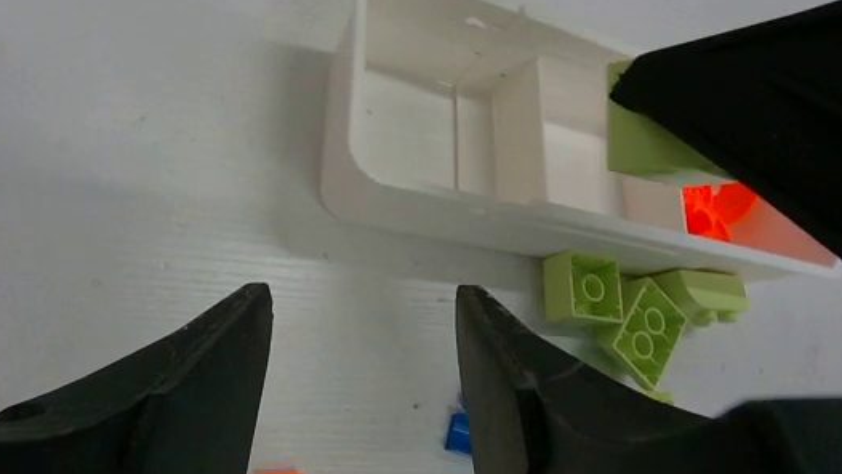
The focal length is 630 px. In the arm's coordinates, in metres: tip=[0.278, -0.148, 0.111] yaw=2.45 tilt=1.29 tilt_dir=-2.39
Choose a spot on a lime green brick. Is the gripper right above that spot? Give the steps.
Lime green brick: pixel (709, 297)
Where the gripper would land: (262, 366)
Gap right in the picture ≈ 0.219 m
Gap up in the picture ≈ 0.044 m
Picture right, in the arm's axes = (cos(yaw), sin(yaw)) = (cos(2.45), sin(2.45)) = (-0.770, 0.638)
Picture up, in the arm's axes = (-sin(yaw), cos(yaw)) = (-0.638, -0.770)
Move = gap right × picture right + gap up × picture up = 0.219 × (-0.770, 0.638) + 0.044 × (-0.638, -0.770) = (-0.197, 0.106) m
Target = tip + move = (0.278, -0.148) + (-0.197, 0.106) = (0.081, -0.042) m
Distance to move = √((-0.197)² + 0.106²) = 0.224 m
Lined up (within 0.02 m)? 0.224 ≥ 0.02, so no
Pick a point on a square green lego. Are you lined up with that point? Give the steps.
Square green lego: pixel (581, 284)
Where the gripper would land: (262, 366)
Gap right in the picture ≈ 0.143 m
Gap up in the picture ≈ 0.044 m
Picture right, in the arm's axes = (cos(yaw), sin(yaw)) = (cos(2.45), sin(2.45)) = (-0.770, 0.638)
Picture up, in the arm's axes = (-sin(yaw), cos(yaw)) = (-0.638, -0.770)
Move = gap right × picture right + gap up × picture up = 0.143 × (-0.770, 0.638) + 0.044 × (-0.638, -0.770) = (-0.138, 0.057) m
Target = tip + move = (0.278, -0.148) + (-0.138, 0.057) = (0.140, -0.091) m
Distance to move = √((-0.138)² + 0.057²) = 0.149 m
Lined up (within 0.02 m)? 0.149 ≥ 0.02, so no
